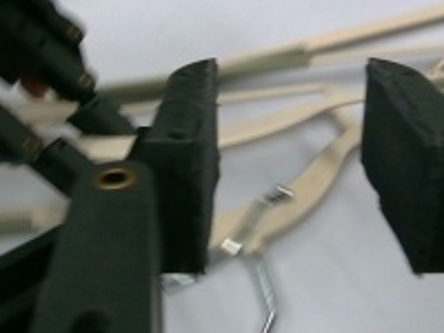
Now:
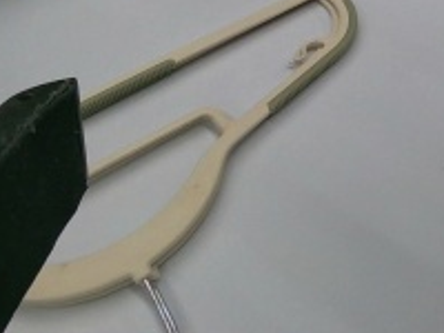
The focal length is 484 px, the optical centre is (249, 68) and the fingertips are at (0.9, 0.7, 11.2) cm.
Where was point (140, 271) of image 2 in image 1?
[252, 245]
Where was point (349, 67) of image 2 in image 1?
out of view
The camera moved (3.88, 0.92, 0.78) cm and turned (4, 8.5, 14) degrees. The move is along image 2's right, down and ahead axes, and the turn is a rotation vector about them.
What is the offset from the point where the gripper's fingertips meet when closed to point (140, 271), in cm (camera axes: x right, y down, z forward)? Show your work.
Same point in image 1: (252, 245)
Lens distortion: small
Without the rotation = (252, 245) rotated by (-4, -8.5, -14) degrees = (228, 287)
Parallax in x = 228 − 140 = 88 px
Pixels from centre = 228 − 249 = -21 px
Depth = (focal length × move right − pixels from centre × move ahead) ÷ parallax = (484 × 3.88 − (-21) × 0.78) ÷ 88 = (1877.92 − (-16.38)) ÷ 88 = 1894.3 ÷ 88 = 21.5 cm
Right of the camera = (x − centre x) × depth ÷ focal length = (140 − 249) × 21.5 ÷ 484 = -4.8 cm
Down from the camera = (y − centre y) × depth ÷ focal length = (271 − 68) × 21.5 ÷ 484 = 9.0 cm
From the fingertips = (right, down, depth) − fingertips = (-4.8, 9.0, 21.5) − (0.9, 0.7, 11.2) = (-5.7, 8.3, 10.3) cm
If I closed now, would that point be between the fingertips? no
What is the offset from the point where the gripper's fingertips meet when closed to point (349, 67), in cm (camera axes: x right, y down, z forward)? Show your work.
Same point in image 1: out of view, so can't triangulate
Estimated depth ≈ 30.6 cm
Right of the camera = (x − centre x) × depth ÷ focal length = (349 − 249) × 30.6 ÷ 484 = 6.3 cm
Down from the camera = (y − centre y) × depth ÷ focal length = (67 − 68) × 30.6 ÷ 484 = -0.1 cm
From the fingertips = (right, down, depth) − fingertips = (6.3, -0.1, 30.6) − (0.9, 0.7, 11.2) = (5.4, -0.8, 19.4) cm
If I closed now, would that point be between the fingertips? no
